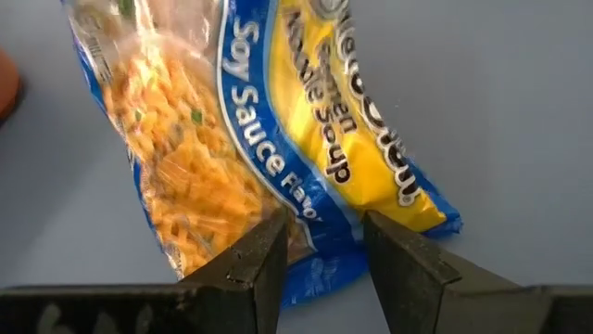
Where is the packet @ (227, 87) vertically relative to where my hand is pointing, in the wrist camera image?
4.7 centimeters up
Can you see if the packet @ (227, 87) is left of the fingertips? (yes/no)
yes
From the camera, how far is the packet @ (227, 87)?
approximately 9.8 centimeters
